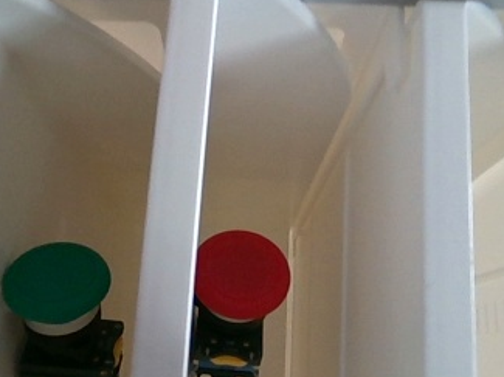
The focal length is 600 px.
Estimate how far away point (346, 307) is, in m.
0.230
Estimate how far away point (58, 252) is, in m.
0.222
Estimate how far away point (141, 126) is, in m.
0.257
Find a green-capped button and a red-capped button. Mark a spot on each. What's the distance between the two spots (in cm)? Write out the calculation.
Green-capped button: pixel (55, 283), depth ≈ 21.5 cm
Red-capped button: pixel (244, 275), depth ≈ 23.5 cm
Difference in the image plane ≈ 6.9 cm
Depth difference = 23.5 − 21.5 = 2.0 cm
Straight-line distance = √(difference in the image plane² + depth difference²) = √(6.9² + 2.0²) = 7.2 cm
